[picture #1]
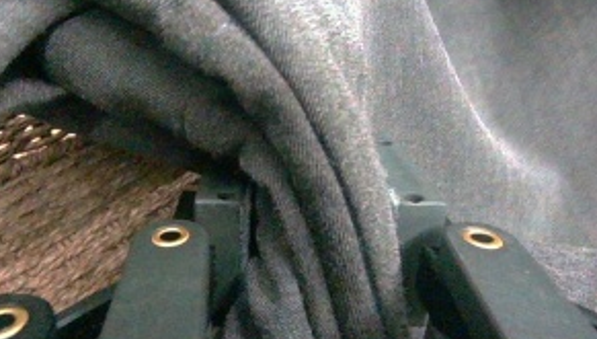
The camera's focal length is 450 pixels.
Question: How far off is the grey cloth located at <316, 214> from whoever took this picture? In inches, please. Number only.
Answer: 3.0

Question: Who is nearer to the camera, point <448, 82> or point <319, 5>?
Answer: point <319, 5>

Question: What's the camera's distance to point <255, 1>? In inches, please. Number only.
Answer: 2.7

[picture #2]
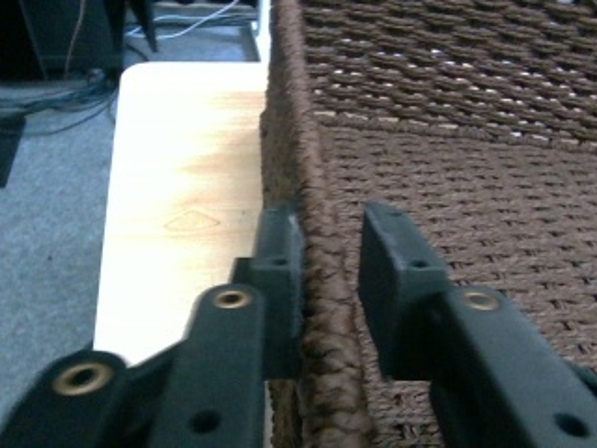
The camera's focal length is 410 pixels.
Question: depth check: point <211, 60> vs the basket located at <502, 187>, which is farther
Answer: point <211, 60>

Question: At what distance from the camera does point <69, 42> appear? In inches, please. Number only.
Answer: 47.4

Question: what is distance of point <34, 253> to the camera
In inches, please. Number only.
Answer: 35.2

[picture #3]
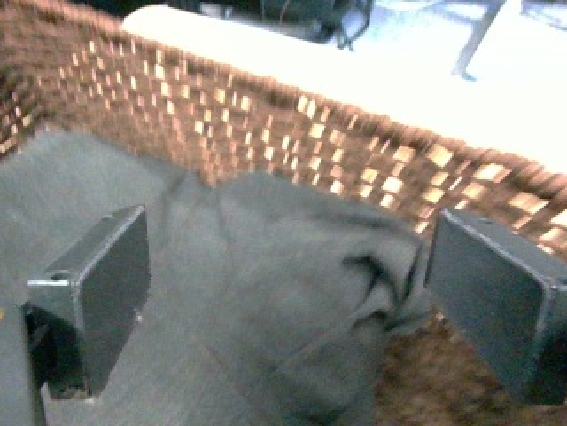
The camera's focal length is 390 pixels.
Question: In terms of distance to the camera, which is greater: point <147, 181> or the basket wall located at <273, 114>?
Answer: point <147, 181>

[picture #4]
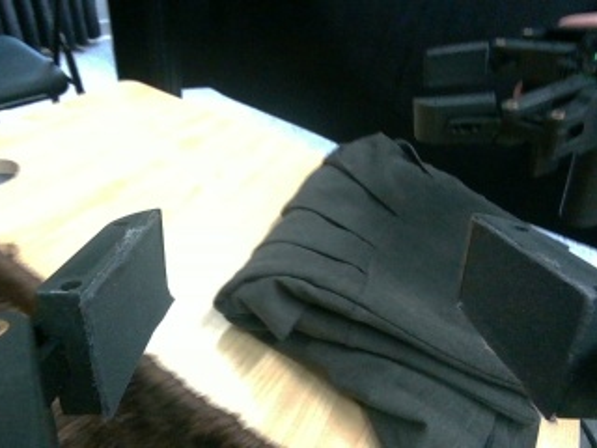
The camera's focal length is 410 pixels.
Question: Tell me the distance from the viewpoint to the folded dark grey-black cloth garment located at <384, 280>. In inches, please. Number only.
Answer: 11.2

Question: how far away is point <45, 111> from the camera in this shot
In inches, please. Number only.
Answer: 18.6

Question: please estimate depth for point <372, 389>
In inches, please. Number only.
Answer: 9.3

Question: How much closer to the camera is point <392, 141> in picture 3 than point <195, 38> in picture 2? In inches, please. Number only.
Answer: 61.7

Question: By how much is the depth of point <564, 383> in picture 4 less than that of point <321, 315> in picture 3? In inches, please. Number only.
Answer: 2.1

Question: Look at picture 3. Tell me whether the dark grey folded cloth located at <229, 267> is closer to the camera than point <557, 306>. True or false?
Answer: False.

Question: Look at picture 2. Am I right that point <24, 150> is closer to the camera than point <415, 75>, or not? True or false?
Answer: False.

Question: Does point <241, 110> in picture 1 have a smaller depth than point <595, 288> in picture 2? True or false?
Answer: True.

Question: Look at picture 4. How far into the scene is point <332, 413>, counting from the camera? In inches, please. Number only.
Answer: 9.8

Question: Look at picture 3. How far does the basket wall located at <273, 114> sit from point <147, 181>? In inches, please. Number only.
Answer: 3.3

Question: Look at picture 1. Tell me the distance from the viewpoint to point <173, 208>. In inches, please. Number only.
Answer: 9.0

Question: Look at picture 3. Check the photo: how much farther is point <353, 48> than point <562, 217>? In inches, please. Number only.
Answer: 54.0

